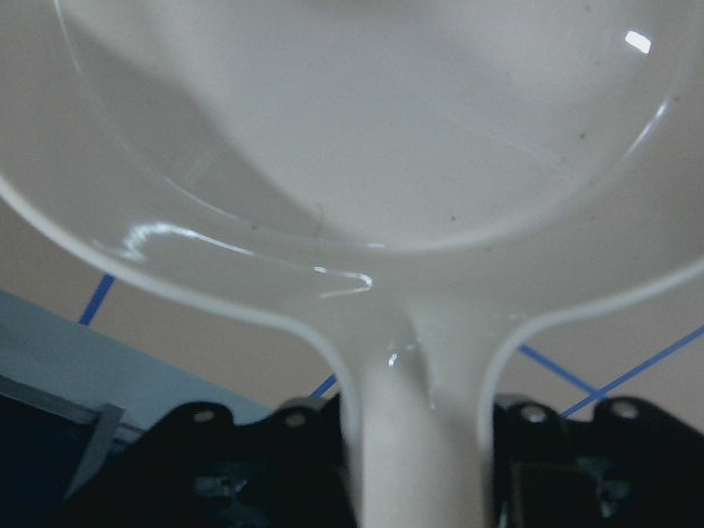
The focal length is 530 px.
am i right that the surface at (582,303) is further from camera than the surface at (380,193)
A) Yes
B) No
B
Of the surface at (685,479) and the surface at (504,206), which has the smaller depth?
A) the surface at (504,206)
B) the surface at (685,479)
B
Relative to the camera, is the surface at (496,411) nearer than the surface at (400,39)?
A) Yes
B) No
A
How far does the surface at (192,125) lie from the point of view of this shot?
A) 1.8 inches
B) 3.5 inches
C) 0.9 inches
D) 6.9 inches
D
